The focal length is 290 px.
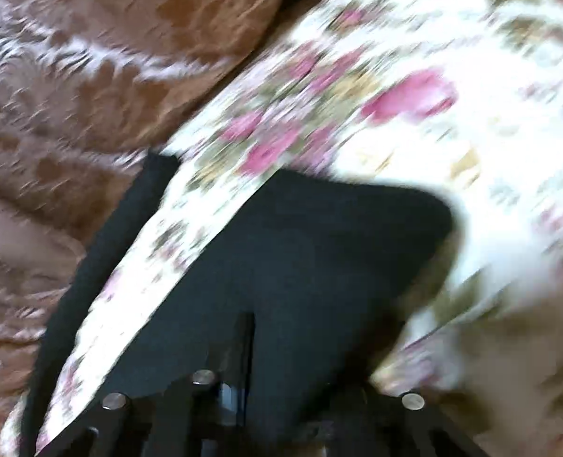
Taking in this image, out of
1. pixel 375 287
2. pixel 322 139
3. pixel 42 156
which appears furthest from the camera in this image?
pixel 42 156

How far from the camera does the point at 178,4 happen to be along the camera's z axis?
29.6 cm

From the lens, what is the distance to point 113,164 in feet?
1.599

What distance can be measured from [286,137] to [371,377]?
0.638 ft

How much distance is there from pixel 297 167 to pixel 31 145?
49.3cm

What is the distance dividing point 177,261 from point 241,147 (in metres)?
0.127

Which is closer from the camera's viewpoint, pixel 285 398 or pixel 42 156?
pixel 285 398

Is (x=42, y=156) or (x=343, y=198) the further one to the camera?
(x=42, y=156)

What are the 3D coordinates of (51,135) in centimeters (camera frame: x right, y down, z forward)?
(-42.5, -18.3, 39.6)

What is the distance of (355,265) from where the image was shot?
4.39 inches

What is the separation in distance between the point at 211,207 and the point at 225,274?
0.109 meters

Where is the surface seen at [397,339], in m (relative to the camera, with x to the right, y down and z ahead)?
(0.041, 0.038, 0.091)

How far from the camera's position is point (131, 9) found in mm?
280

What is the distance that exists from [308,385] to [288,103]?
25.2 cm

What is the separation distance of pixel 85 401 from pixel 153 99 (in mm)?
460

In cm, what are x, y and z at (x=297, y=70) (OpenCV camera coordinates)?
(2.1, -18.4, 30.3)

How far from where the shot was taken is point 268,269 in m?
0.141

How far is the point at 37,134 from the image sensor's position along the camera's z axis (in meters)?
0.375

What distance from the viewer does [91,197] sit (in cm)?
46.8

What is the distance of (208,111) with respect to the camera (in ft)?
1.413

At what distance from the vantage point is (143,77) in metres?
0.383

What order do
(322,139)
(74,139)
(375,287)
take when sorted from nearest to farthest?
(375,287) < (322,139) < (74,139)

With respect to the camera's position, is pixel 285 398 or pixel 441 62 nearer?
pixel 285 398
